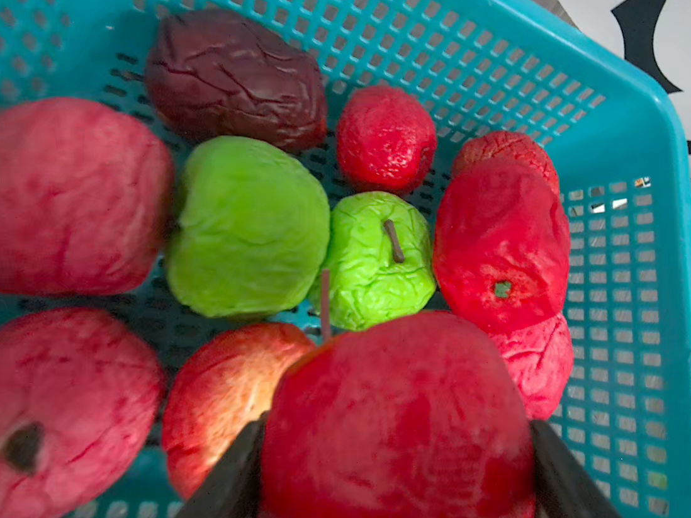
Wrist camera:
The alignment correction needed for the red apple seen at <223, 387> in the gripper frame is 5.6 cm to the left and 2.9 cm down.
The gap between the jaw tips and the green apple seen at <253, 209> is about 9.3 cm.
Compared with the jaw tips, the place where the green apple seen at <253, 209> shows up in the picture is higher.
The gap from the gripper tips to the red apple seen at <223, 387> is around 7.5 cm.
